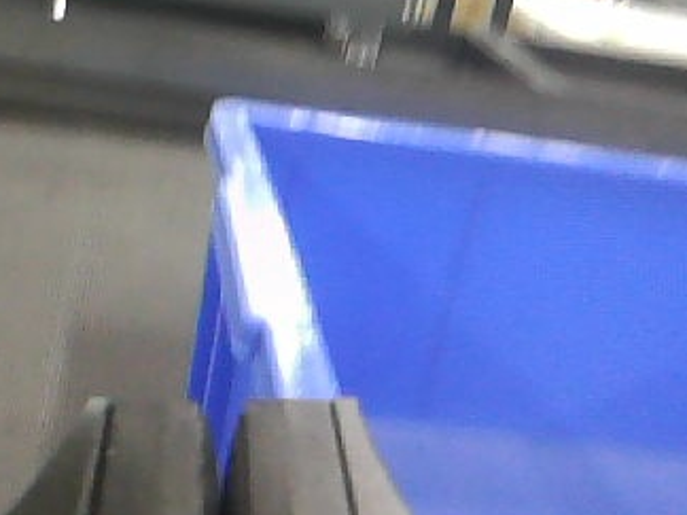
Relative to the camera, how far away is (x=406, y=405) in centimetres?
58.6

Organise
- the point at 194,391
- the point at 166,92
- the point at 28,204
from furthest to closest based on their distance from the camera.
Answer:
the point at 166,92, the point at 28,204, the point at 194,391

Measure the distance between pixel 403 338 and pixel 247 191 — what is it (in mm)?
179

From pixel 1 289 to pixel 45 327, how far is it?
0.060 m

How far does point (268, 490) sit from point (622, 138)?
1041 mm

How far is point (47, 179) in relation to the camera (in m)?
0.881

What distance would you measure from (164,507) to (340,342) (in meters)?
0.469

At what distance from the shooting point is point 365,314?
55.8 cm

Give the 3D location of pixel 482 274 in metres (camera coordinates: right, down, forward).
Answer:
(0.071, 0.008, 0.562)

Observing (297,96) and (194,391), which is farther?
(297,96)

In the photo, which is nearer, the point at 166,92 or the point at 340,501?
the point at 340,501

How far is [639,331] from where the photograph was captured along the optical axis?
1.959 feet

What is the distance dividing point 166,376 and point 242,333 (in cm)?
32.2

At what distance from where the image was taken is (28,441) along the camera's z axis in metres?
0.541

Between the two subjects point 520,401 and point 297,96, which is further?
point 297,96

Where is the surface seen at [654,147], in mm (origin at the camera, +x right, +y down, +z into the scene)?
(305, -111, 1092)

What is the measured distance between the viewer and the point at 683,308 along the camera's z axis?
1.957 ft

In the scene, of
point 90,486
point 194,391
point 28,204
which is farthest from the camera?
point 28,204

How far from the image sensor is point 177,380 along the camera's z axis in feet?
2.051

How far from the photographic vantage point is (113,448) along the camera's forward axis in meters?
0.099

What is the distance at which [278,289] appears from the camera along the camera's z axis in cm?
34.0

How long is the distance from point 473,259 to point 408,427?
10.1cm

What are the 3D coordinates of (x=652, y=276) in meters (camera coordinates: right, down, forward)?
(0.160, 0.009, 0.584)
